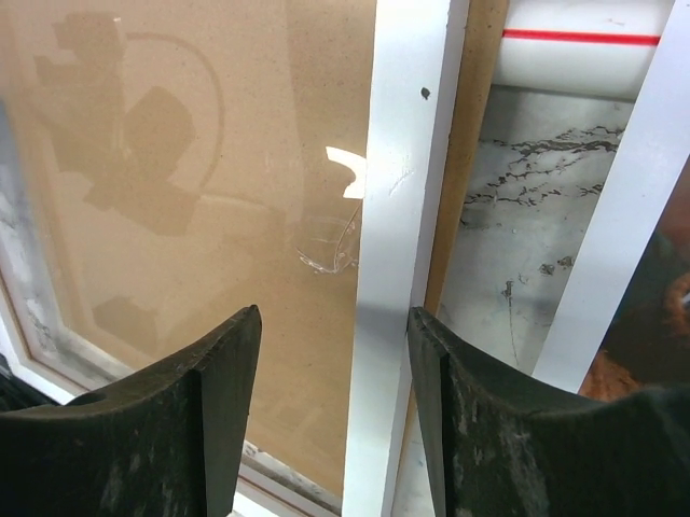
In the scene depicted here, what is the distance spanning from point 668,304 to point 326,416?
155 millimetres

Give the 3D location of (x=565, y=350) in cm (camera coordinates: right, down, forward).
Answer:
(7.5, 3.1, 14.5)

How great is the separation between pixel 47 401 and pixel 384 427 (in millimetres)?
409

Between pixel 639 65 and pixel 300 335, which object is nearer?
pixel 639 65

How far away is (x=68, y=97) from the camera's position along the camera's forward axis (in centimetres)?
23.6

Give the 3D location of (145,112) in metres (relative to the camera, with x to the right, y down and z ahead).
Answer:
(-0.101, -0.074, 0.207)

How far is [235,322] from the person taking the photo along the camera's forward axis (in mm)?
127

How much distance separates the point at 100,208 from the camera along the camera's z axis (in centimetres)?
26.3

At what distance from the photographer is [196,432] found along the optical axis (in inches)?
3.49

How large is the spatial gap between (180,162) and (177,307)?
0.091 metres

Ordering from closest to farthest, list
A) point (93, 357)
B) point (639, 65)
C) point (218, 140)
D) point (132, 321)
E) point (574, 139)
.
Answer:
point (639, 65) < point (574, 139) < point (218, 140) < point (132, 321) < point (93, 357)

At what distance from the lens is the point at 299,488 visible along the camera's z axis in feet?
0.838

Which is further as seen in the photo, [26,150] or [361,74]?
[26,150]

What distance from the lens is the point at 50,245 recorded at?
0.324 meters

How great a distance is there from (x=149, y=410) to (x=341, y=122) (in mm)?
116

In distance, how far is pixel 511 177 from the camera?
0.505ft

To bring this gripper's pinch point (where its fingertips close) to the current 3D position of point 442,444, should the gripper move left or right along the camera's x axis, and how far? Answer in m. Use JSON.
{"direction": "right", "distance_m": 0.027}

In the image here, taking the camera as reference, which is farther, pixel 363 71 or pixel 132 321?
pixel 132 321

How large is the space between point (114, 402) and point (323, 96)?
0.121 metres

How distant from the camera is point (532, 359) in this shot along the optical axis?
16.9 centimetres

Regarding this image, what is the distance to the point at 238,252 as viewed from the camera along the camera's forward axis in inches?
8.10

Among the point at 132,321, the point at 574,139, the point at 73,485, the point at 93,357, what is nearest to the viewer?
the point at 73,485

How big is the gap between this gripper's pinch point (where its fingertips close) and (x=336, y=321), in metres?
0.039

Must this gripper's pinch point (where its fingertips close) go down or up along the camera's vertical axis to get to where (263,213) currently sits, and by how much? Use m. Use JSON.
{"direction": "up", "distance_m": 0.041}

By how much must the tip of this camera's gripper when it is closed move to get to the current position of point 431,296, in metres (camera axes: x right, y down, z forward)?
(0.039, -0.005, 0.020)

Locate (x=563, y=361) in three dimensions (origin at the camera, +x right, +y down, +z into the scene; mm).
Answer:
(75, 35, 147)

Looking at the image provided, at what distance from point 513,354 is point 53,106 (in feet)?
0.938
